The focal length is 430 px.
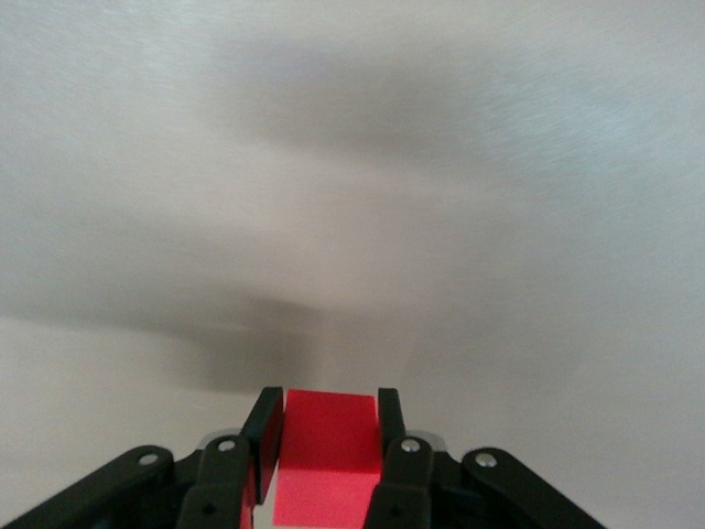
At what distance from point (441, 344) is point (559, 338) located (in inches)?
2.30

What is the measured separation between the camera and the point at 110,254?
17.3cm

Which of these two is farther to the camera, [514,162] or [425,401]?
[425,401]

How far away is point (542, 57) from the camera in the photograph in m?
0.15

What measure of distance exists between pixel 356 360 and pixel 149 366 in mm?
97

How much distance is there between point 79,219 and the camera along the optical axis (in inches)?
6.53

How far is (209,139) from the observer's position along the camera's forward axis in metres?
0.15

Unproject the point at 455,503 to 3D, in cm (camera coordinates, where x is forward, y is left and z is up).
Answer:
(10.5, -2.5, -5.8)

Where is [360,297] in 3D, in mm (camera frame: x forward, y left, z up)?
(189, -2, -12)

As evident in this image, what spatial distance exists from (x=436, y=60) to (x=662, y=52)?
3.21 inches

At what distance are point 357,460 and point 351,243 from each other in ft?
0.27

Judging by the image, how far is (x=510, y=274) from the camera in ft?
0.62

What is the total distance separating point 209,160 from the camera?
0.16 meters

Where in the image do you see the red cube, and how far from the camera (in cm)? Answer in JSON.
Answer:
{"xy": [325, 452], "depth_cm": 14.1}

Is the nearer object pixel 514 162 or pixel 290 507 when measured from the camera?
pixel 290 507

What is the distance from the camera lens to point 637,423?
237 mm

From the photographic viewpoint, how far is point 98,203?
163 mm

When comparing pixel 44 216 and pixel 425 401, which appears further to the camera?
pixel 425 401
